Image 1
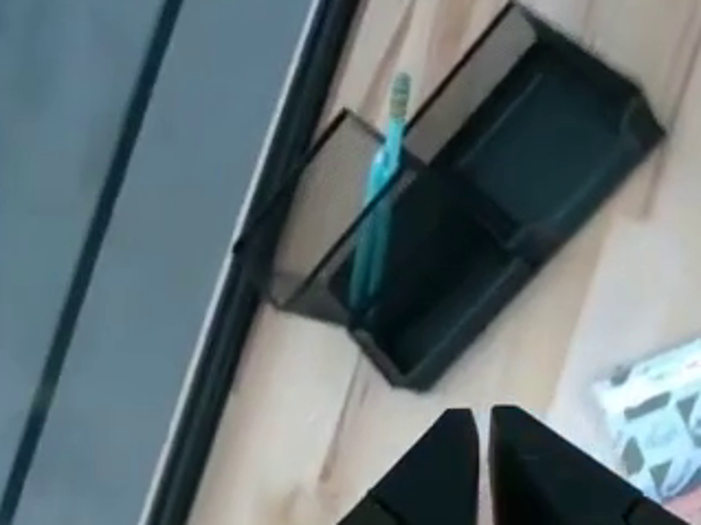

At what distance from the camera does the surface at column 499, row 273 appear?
About 0.40m.

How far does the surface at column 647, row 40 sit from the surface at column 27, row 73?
About 2.49m.

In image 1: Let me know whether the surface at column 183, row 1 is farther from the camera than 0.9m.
Yes.

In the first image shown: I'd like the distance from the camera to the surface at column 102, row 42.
About 2.31m.

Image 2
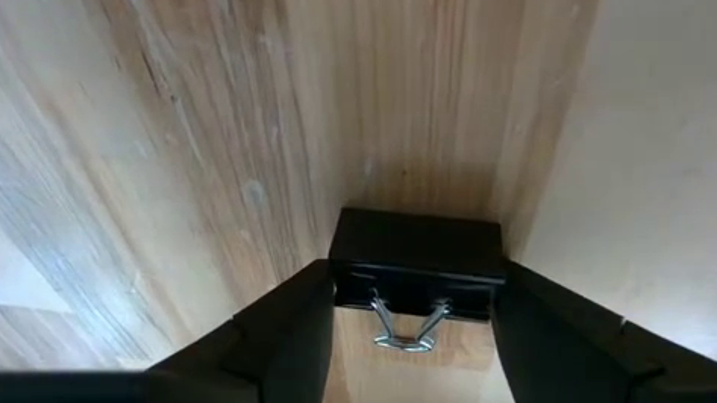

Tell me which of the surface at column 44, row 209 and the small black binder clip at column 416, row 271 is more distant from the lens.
The surface at column 44, row 209.

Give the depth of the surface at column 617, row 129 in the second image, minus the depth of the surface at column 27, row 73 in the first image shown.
-2.44m.

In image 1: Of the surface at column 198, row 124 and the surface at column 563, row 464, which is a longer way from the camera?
The surface at column 198, row 124.

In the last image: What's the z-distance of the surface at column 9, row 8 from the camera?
About 0.08m.

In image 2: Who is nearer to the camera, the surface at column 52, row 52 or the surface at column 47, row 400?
The surface at column 47, row 400.

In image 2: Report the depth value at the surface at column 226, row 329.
About 0.07m.

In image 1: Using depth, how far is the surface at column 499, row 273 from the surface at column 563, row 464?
About 0.32m.

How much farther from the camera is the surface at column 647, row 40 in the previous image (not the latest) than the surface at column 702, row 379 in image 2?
0.35m.

